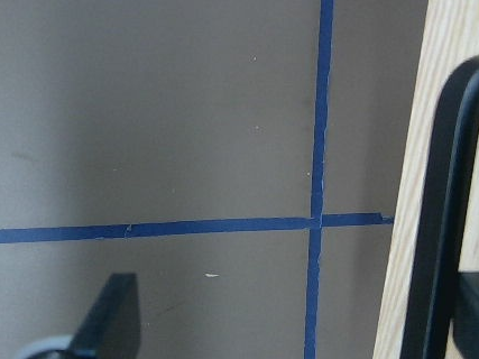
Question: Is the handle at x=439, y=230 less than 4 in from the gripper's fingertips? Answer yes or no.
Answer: Yes

